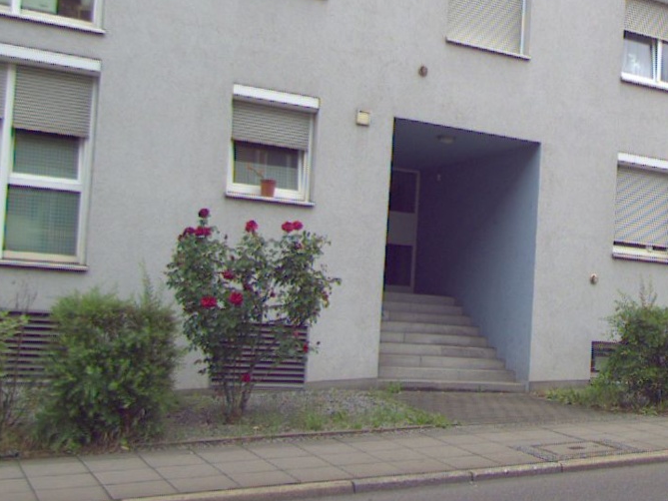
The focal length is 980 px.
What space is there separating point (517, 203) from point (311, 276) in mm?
5146

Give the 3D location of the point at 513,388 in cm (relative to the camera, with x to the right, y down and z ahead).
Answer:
(261, 192, 1396)

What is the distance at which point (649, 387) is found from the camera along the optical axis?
12904 millimetres

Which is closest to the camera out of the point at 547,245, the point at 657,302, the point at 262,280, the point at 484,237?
the point at 262,280

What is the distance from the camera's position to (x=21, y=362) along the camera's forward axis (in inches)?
387

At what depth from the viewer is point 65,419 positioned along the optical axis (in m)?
9.58

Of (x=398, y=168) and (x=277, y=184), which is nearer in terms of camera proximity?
(x=277, y=184)

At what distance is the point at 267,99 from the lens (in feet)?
43.7

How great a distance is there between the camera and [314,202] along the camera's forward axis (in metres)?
13.4

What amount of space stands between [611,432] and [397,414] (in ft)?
8.11

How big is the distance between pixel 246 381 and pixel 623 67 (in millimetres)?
7849

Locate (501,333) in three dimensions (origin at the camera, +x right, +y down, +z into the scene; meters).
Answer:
(2.65, 1.26, 15.21)

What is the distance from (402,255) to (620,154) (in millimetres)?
5014

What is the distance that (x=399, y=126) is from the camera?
15.0 m

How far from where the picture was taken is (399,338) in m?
14.8

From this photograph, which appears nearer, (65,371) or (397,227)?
(65,371)

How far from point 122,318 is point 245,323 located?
1.69 meters

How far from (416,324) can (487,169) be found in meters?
2.75

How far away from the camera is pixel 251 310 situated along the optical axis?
37.7 ft

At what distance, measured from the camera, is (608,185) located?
15.3 meters

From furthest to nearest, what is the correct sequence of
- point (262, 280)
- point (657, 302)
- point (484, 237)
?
point (484, 237), point (657, 302), point (262, 280)

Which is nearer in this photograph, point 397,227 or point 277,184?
point 277,184

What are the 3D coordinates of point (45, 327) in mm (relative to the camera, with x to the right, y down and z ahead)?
(-2700, 721, 9889)
